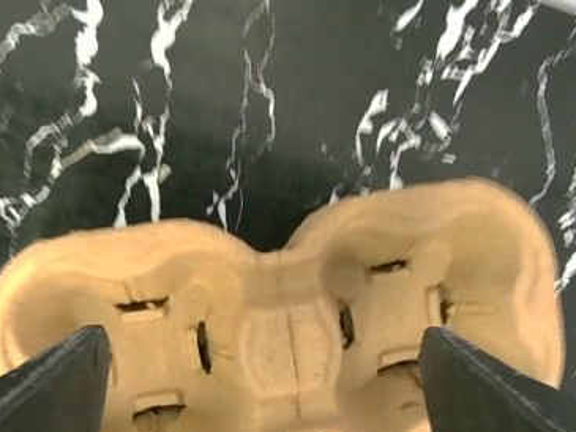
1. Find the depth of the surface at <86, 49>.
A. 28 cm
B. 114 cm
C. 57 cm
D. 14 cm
A
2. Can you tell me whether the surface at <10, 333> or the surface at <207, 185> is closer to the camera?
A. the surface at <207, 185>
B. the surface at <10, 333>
B
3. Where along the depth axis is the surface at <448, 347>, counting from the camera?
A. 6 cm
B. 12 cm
B
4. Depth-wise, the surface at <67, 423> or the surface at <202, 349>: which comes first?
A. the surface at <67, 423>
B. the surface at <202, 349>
A
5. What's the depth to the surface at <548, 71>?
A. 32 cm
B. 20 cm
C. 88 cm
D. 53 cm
A
